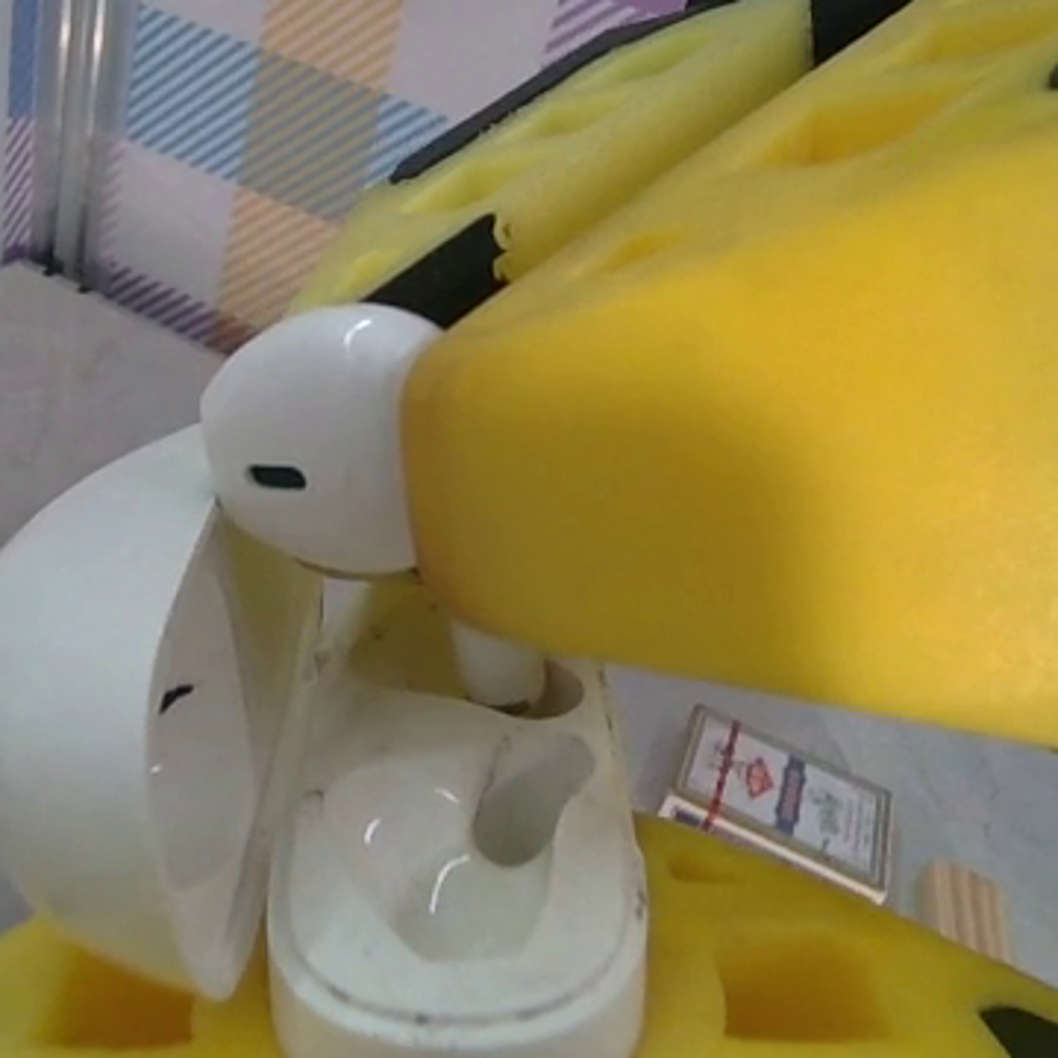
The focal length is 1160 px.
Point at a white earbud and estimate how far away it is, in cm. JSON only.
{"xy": [304, 401], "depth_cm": 6.0}
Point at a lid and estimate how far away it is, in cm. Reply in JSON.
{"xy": [133, 645], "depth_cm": 5.6}
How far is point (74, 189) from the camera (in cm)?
76.6
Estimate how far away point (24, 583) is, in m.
0.061
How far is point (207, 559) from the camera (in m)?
0.064
